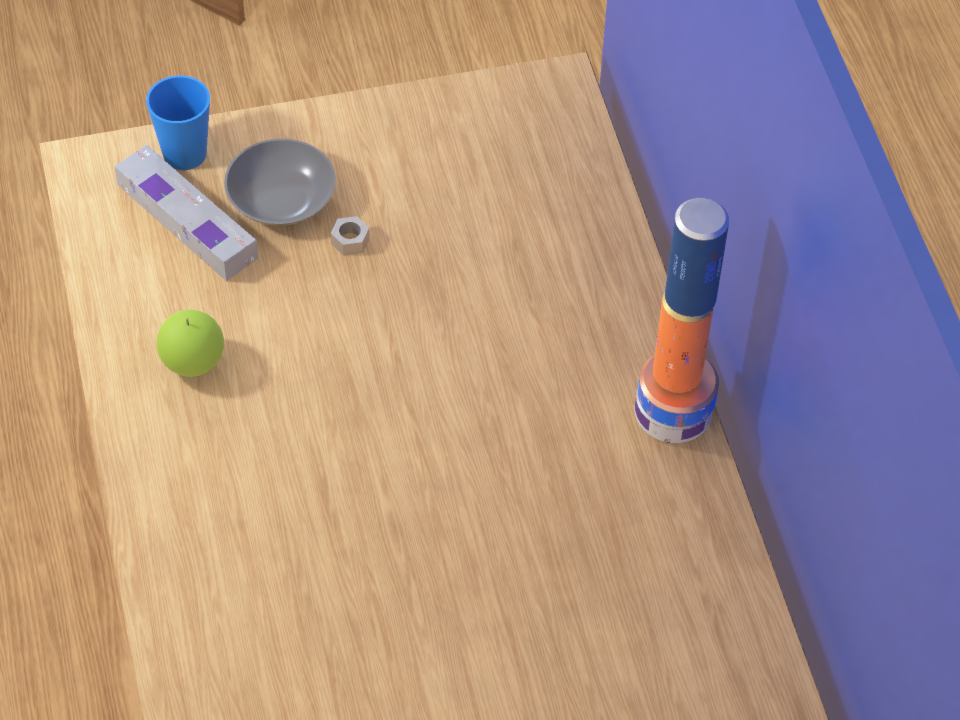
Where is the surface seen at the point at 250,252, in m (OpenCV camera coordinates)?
(-0.260, -0.122, 2.717)

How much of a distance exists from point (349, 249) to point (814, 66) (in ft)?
2.46

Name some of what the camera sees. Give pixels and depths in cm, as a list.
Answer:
- can [696, 257]: 236.2 cm
- bowl [280, 181]: 280.0 cm

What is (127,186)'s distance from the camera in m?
2.78

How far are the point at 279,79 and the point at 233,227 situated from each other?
108.9 centimetres

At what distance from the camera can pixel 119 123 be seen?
3.71 metres

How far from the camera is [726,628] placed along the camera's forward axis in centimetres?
246.9

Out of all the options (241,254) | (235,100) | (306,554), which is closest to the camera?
(306,554)

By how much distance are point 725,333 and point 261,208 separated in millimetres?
561

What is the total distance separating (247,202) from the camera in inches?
109.32

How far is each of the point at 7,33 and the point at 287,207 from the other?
1.21m

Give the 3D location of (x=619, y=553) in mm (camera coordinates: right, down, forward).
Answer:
(146, 203, 2519)

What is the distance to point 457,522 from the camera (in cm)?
253.7

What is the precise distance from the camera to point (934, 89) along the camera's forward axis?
3.78 m

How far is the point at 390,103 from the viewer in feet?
9.45

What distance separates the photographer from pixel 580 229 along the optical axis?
2772mm

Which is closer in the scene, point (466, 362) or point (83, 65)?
point (466, 362)

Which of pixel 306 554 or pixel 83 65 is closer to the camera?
pixel 306 554
